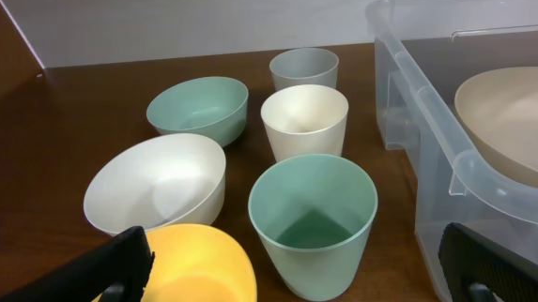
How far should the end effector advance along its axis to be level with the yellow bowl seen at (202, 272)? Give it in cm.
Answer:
9.1 cm more.
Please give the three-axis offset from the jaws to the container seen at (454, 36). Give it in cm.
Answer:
16.7 cm to the right, 2.4 cm up and 26.6 cm forward to reach the container seen at (454, 36).
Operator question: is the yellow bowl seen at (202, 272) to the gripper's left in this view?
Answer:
yes
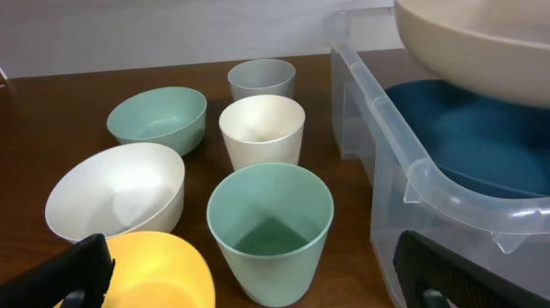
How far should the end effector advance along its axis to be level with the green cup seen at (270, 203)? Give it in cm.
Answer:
11.7 cm more.
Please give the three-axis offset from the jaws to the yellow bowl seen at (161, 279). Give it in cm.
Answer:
7.4 cm to the left, 12.6 cm down and 9.1 cm forward to reach the yellow bowl seen at (161, 279).
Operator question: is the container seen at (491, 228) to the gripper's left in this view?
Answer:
no
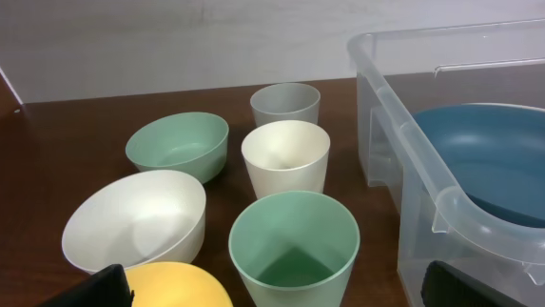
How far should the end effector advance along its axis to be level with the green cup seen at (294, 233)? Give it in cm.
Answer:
11.7 cm more.
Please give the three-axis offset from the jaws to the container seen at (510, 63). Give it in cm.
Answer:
24.0 cm to the right, 3.2 cm up and 26.4 cm forward to reach the container seen at (510, 63).
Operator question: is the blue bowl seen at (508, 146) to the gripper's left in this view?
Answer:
no
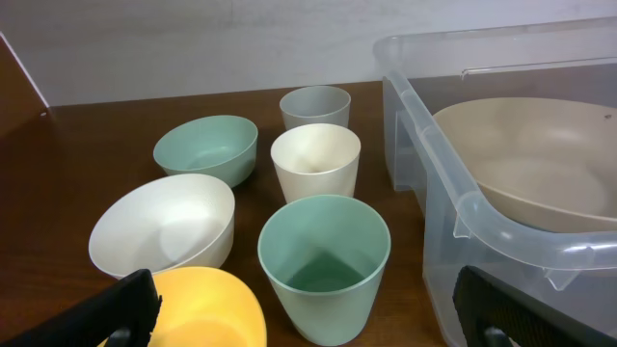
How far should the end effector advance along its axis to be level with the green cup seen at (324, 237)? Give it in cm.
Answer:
11.7 cm more.
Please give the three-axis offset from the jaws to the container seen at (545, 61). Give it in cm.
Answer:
24.0 cm to the right, 3.7 cm up and 26.4 cm forward to reach the container seen at (545, 61).
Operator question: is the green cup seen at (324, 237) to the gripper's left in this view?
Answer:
no
